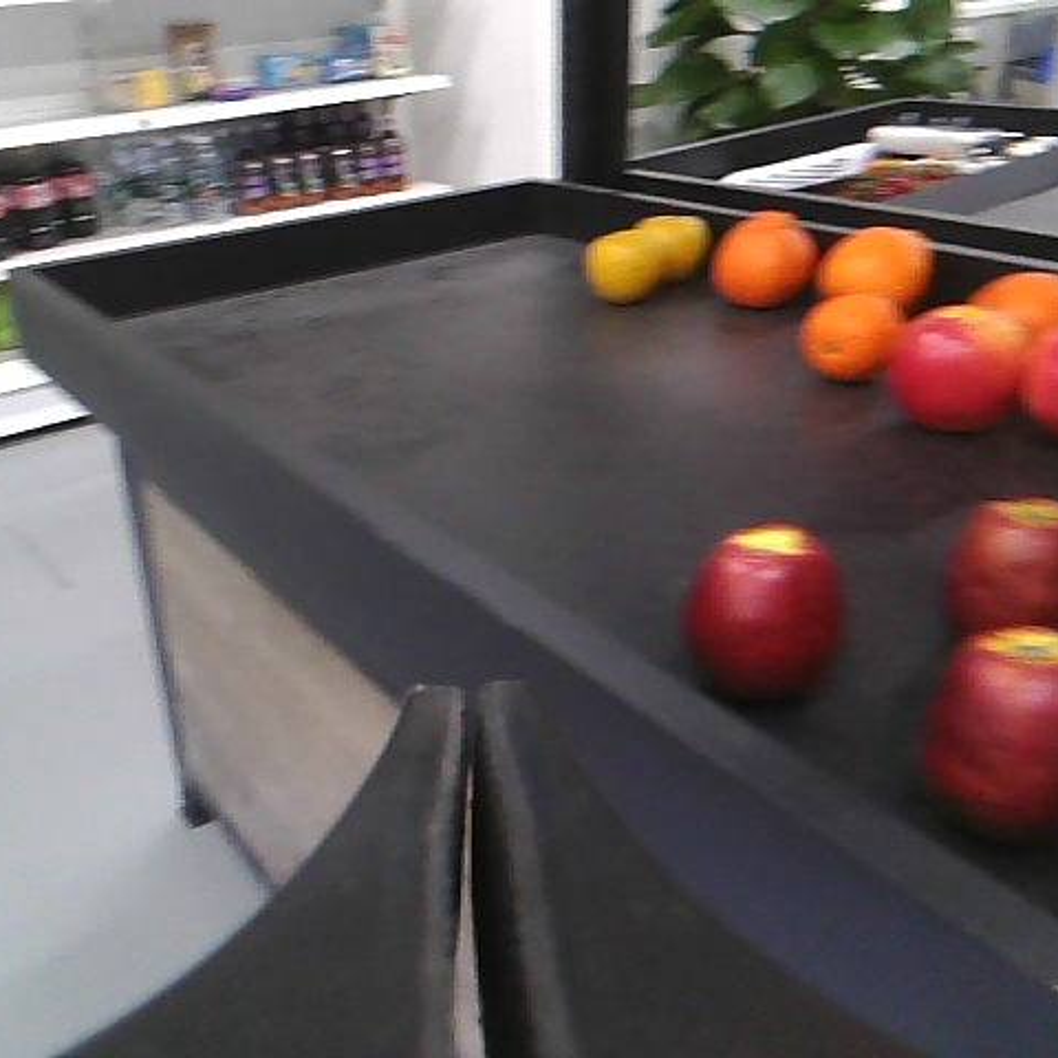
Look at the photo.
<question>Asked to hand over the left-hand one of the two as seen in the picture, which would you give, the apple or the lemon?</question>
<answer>The lemon</answer>
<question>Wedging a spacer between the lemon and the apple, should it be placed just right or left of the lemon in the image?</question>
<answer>Right</answer>
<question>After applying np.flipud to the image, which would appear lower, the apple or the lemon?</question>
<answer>The lemon</answer>
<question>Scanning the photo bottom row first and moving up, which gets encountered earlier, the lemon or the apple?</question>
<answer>The apple</answer>
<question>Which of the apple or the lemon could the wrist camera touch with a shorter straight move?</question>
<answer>The apple</answer>
